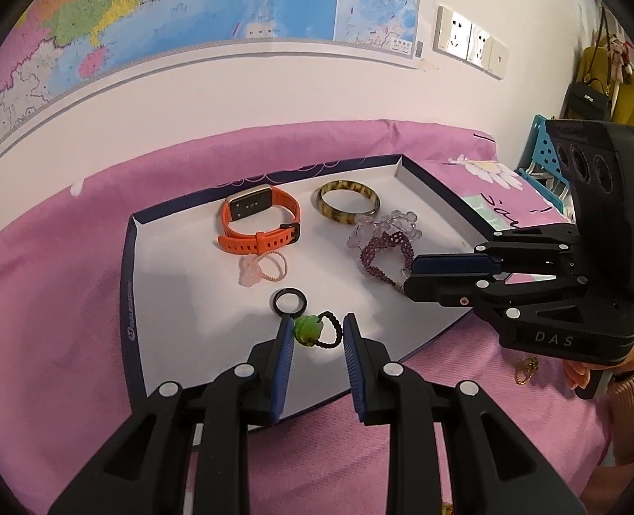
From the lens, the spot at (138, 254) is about 6.7 in away.
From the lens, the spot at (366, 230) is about 7.9 in away.
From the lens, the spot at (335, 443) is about 4.3 in away.
